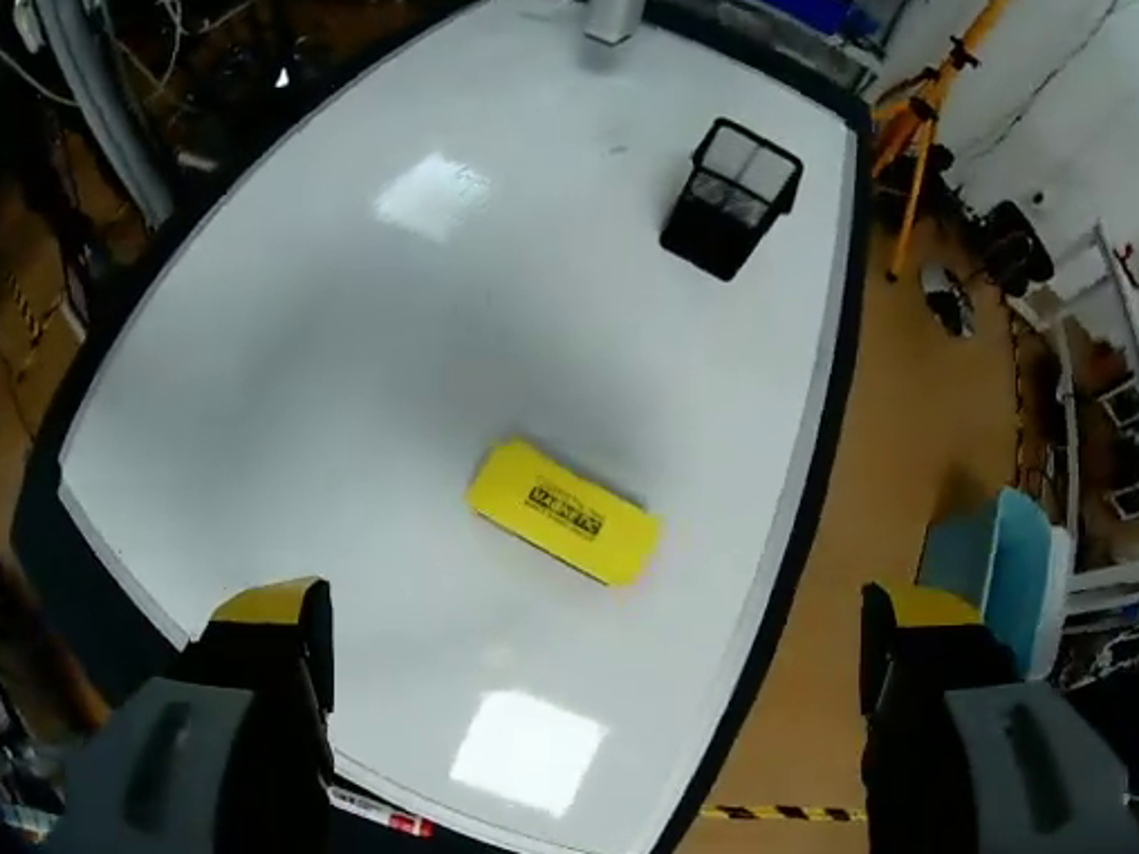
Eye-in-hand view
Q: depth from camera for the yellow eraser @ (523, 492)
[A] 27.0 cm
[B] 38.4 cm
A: A
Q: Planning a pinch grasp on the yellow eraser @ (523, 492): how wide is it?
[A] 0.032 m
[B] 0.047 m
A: B
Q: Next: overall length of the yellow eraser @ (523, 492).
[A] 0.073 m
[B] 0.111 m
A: B
